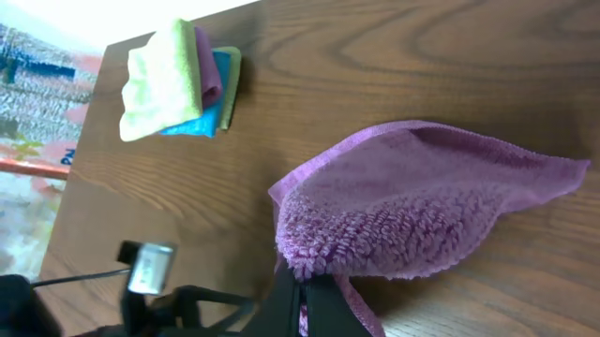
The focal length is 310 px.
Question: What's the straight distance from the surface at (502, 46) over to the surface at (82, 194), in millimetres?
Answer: 816 mm

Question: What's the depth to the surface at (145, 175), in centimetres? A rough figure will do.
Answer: 55 cm

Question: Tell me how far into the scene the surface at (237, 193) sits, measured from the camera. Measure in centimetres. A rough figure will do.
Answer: 40 cm

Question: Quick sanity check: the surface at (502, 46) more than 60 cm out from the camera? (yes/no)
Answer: No

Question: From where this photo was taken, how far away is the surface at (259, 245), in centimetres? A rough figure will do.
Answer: 37 cm

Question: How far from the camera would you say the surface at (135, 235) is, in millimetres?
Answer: 527 mm

